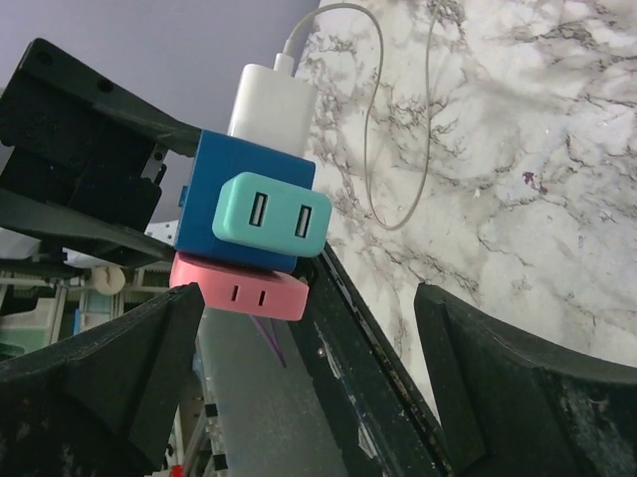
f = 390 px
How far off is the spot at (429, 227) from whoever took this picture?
Roughly 37.7 cm
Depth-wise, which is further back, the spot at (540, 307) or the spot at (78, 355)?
The spot at (540, 307)
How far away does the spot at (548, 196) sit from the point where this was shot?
Roughly 27.8 cm
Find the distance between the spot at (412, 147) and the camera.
Roughly 40.9 cm
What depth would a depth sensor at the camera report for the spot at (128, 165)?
Roughly 26.9 cm
